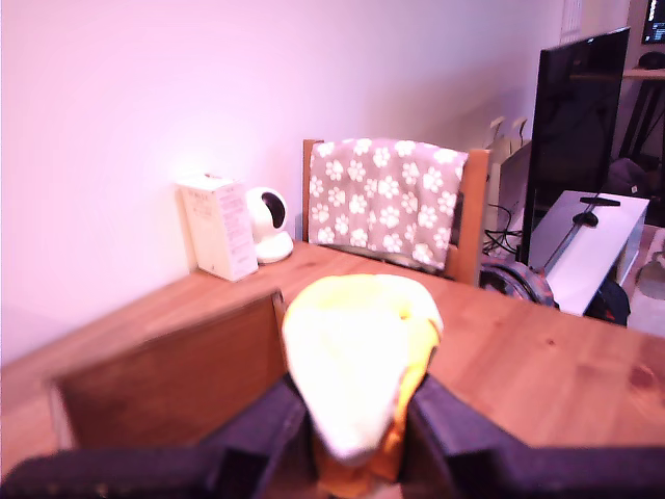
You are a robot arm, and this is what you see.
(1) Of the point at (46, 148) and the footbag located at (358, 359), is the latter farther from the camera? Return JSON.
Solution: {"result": false}
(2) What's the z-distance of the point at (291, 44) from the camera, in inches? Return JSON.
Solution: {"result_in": 30.1}
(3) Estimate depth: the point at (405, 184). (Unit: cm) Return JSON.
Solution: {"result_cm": 69.5}
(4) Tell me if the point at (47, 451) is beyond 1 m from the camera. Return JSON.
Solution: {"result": false}
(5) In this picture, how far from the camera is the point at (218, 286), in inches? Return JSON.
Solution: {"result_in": 27.7}
